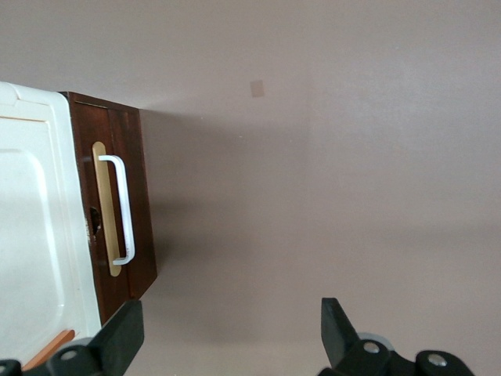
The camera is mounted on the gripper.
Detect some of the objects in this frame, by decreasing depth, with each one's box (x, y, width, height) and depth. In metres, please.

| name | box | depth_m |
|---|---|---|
| brown wooden cabinet | [63, 92, 94, 232] | 0.507 |
| white plastic tray | [0, 82, 100, 281] | 0.342 |

